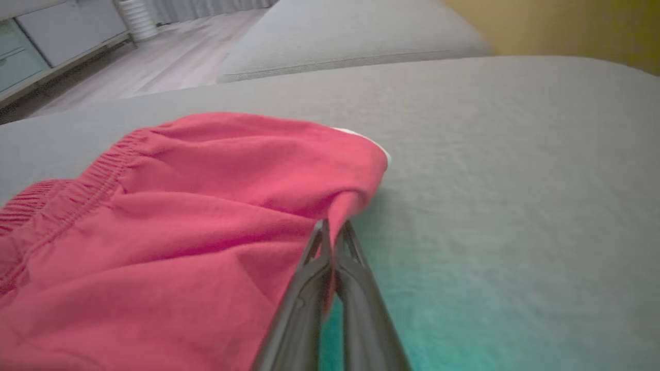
Farther one, the point at <260, 37> or the point at <606, 324>?
The point at <260, 37>.
Farther one, the point at <113, 60> or the point at <510, 89>?
The point at <113, 60>.
Farther one, the point at <218, 19> or the point at <418, 305>?
The point at <218, 19>.
Along the viewing direction, how far away is the point at <409, 318> in metres?
Approximately 0.106 metres.
